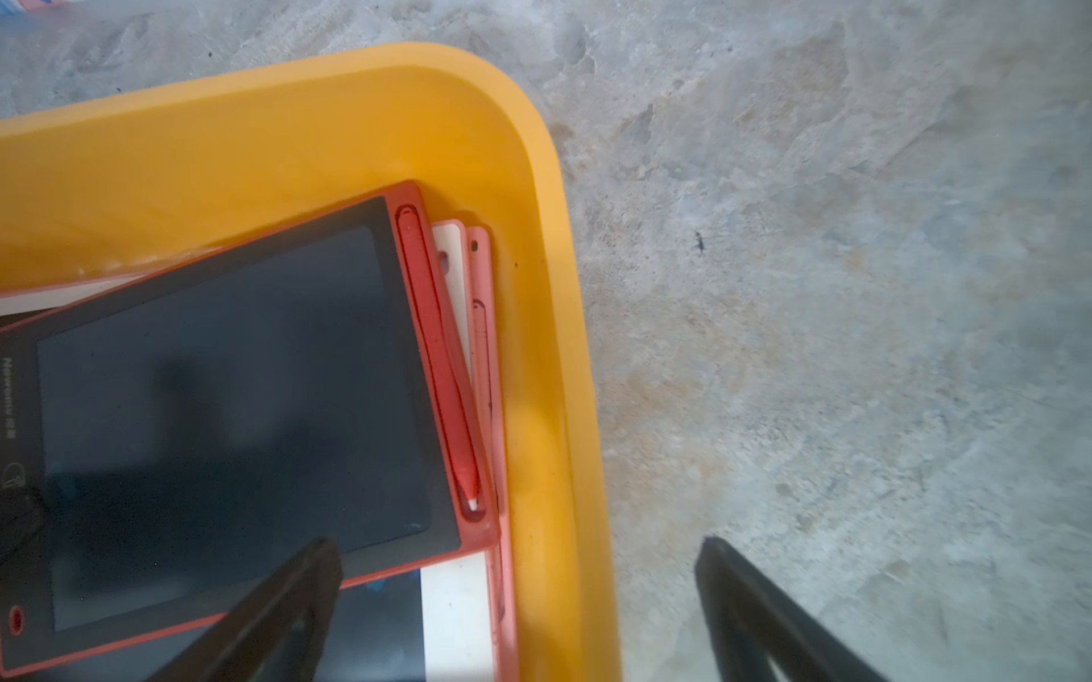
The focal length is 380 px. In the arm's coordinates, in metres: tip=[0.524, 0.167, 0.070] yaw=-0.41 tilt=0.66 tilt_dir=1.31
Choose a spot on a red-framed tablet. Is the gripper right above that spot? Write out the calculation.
Red-framed tablet: at (240, 406)
Going straight down, the gripper lands at: (543, 512)
Gap right in the image ~ -0.115 m
Gap up in the image ~ 0.036 m
Image right, in the arm's axes = (cos(yaw), sin(yaw)) = (cos(-0.41), sin(-0.41)) = (0.917, -0.399)
Image up, in the arm's axes = (-sin(yaw), cos(yaw)) = (0.399, 0.917)
Move = gap right * image right + gap up * image up = -0.115 * (0.917, -0.399) + 0.036 * (0.399, 0.917) = (-0.091, 0.079) m
Goal = tip + move = (0.524, 0.167) + (-0.091, 0.079) = (0.433, 0.246) m
Distance to move = sqrt((-0.091)**2 + 0.079**2) = 0.121 m
Lined up (within 0.02 m)? 0.121 >= 0.02, so no
